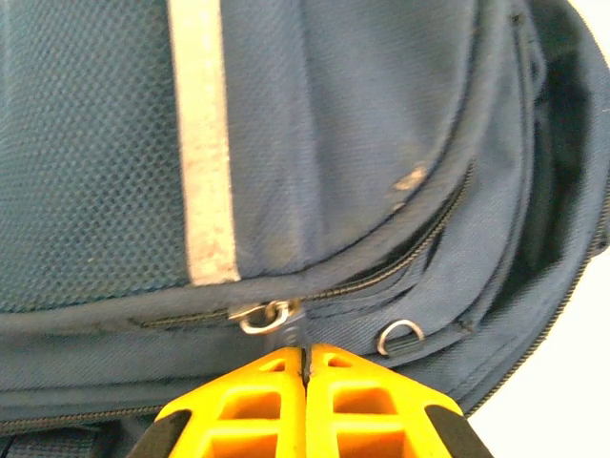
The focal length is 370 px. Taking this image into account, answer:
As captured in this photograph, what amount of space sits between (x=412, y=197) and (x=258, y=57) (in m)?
0.047

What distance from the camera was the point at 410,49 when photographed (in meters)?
0.092

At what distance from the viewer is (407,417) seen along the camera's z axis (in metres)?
0.060

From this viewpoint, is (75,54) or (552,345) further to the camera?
(552,345)

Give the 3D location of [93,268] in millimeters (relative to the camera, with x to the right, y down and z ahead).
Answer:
(-44, 8, 79)

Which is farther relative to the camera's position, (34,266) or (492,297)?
(492,297)

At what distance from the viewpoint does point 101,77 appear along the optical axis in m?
0.074

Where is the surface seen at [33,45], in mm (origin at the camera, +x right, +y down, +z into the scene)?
(-55, -38, 76)

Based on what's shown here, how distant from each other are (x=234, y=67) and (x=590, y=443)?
22.9 cm

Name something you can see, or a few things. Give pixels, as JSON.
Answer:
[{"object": "metal ring", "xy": [264, 316]}]

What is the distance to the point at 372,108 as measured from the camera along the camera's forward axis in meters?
0.089

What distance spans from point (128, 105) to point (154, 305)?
0.135 feet

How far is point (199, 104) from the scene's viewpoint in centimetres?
7.4

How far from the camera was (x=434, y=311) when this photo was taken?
113 millimetres

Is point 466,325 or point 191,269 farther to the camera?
point 466,325

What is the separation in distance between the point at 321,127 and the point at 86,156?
0.167 feet

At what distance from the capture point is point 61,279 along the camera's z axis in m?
0.080

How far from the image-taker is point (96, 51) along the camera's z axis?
0.074 metres
